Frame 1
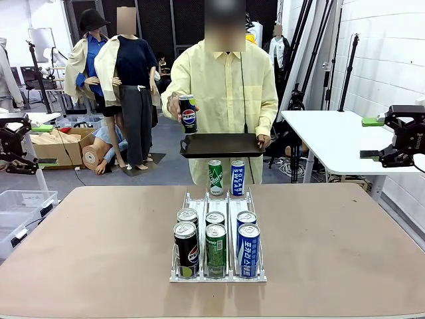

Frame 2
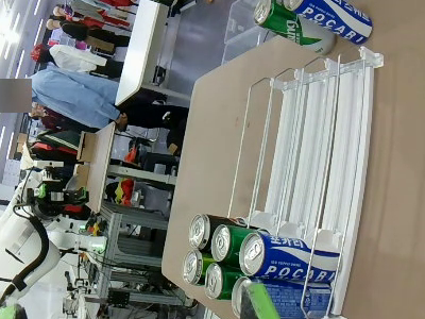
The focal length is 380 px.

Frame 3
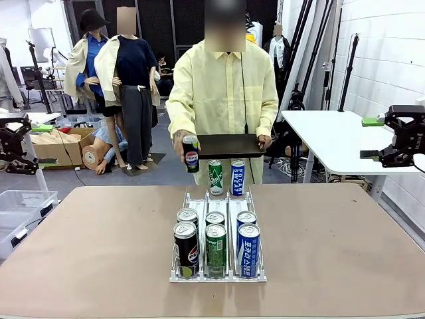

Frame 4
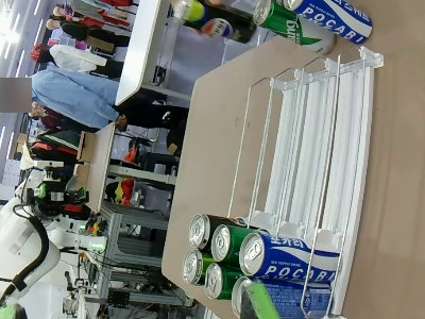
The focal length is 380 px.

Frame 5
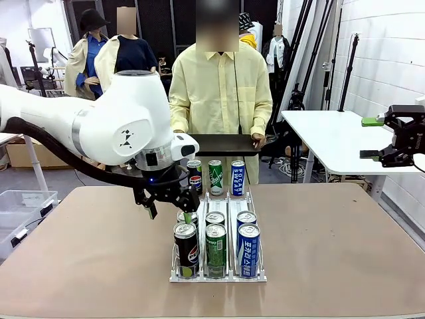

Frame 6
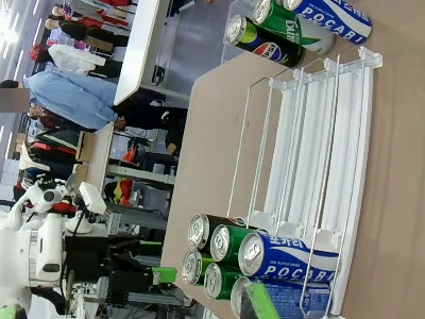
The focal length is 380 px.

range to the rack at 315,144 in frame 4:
60.3 centimeters
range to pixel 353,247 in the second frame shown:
49.0 centimeters
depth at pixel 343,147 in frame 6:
54.7 centimeters
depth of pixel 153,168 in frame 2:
320.0 centimeters
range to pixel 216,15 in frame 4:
62.0 centimeters
